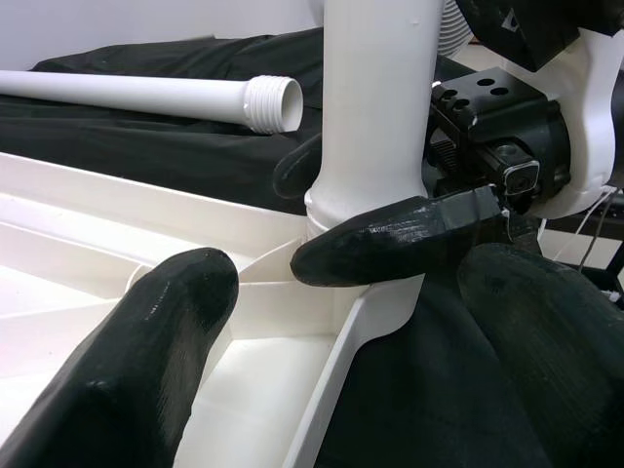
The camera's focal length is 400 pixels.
> camera to the leg at column 375, row 108 distance pls
It may not be in the frame, in which case answer 'can't see it'.
4.8 inches.
> camera to the point at column 363, row 425 distance pls
6.2 inches.
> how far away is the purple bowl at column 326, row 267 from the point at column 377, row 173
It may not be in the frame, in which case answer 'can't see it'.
can't see it
